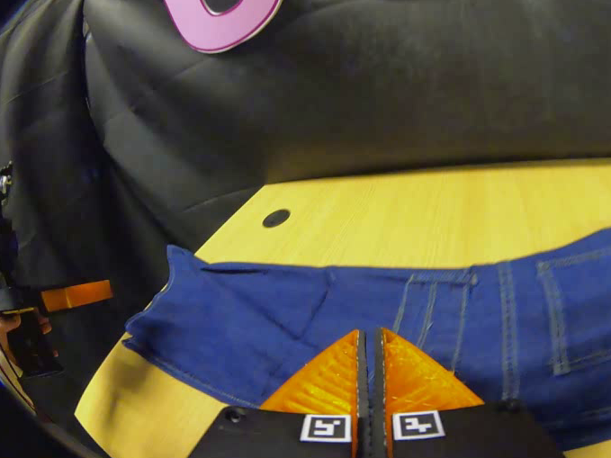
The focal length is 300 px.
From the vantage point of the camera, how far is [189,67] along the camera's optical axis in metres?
0.43

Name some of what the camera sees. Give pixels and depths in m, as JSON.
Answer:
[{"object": "table", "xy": [477, 205], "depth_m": 0.320}, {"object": "jeans", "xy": [603, 313], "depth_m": 0.122}]

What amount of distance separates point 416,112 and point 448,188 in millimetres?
134

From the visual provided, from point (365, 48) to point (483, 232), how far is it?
0.31 m

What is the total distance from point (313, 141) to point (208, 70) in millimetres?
252

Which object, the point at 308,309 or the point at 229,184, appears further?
the point at 229,184

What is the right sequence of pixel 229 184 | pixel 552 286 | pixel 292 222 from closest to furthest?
pixel 552 286
pixel 292 222
pixel 229 184

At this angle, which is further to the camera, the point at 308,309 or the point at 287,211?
the point at 287,211

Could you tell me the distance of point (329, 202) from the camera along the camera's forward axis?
1.545 feet

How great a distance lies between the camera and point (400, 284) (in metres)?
0.27

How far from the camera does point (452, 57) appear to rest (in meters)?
0.26

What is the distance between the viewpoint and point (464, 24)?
218mm

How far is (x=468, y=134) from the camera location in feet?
1.11

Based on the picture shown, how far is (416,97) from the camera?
332 mm

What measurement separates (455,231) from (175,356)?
37.8 cm

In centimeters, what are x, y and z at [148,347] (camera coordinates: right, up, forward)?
(-22.2, -17.9, 31.3)

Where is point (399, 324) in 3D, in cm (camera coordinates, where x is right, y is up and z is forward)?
(7.9, -9.8, 23.4)

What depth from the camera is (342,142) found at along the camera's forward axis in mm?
450
